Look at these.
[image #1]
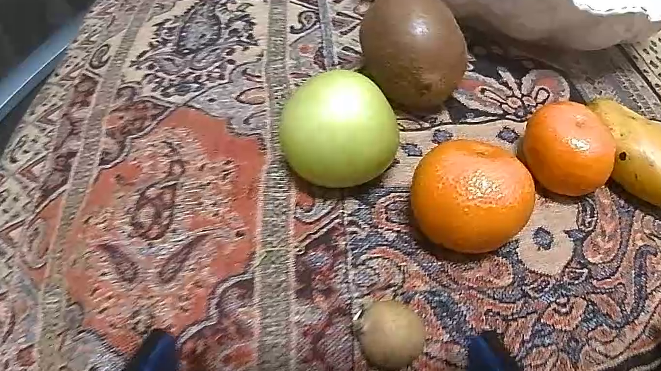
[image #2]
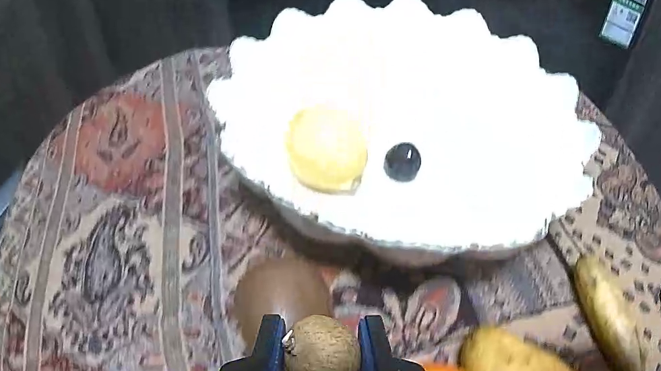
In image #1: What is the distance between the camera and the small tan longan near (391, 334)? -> 5.0 inches from the camera.
